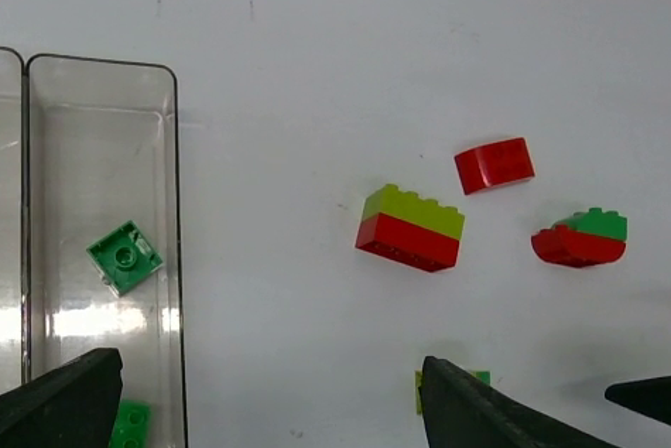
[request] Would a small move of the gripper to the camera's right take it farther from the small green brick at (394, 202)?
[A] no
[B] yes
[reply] [A] no
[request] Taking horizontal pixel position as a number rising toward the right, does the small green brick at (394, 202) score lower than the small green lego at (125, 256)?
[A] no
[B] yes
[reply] [A] no
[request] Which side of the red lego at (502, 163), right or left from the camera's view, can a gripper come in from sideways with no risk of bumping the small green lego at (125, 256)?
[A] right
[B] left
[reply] [A] right
